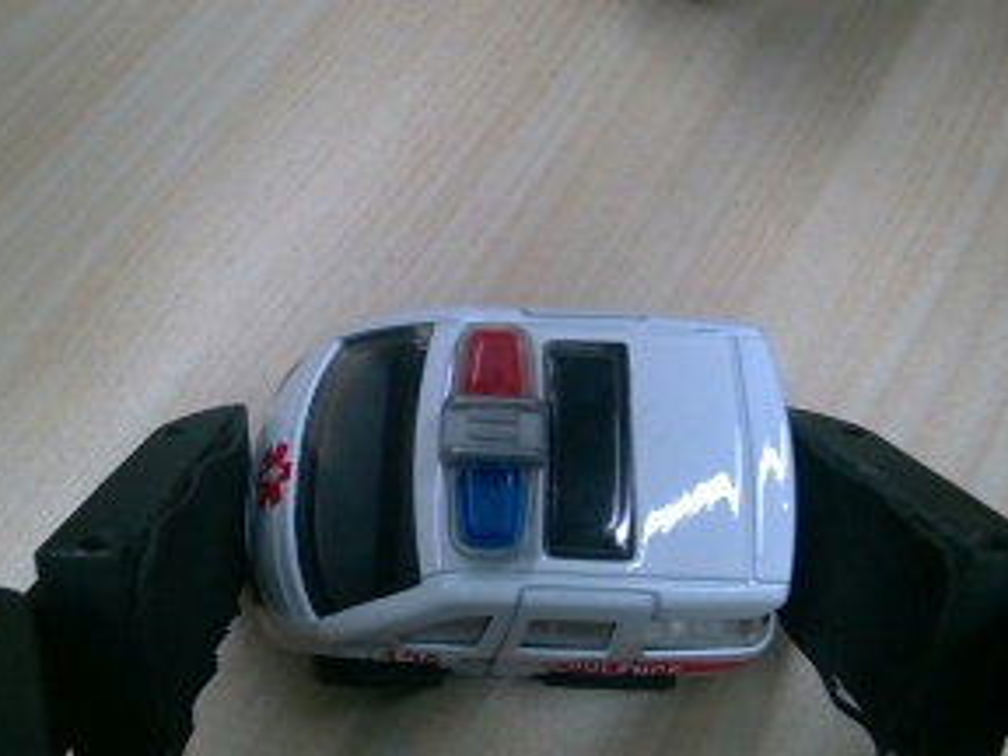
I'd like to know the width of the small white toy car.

1.5 inches

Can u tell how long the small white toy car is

2.2 inches

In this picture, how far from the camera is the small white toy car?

2.9 inches

